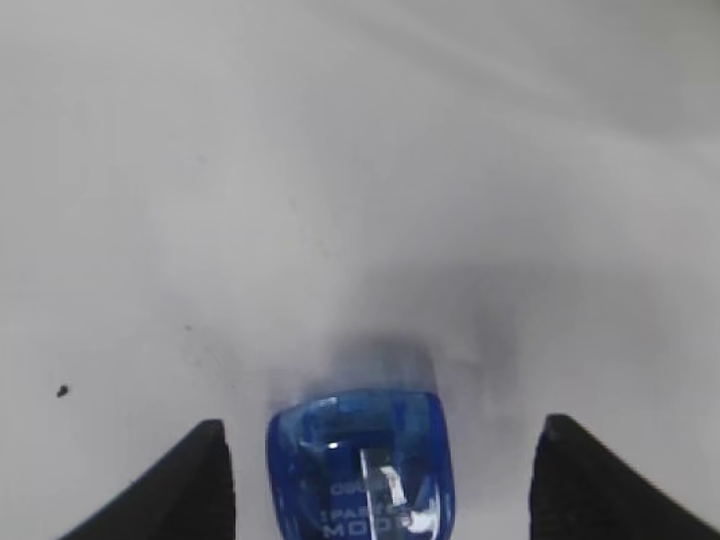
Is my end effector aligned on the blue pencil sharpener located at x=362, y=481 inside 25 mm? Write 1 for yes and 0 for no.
1

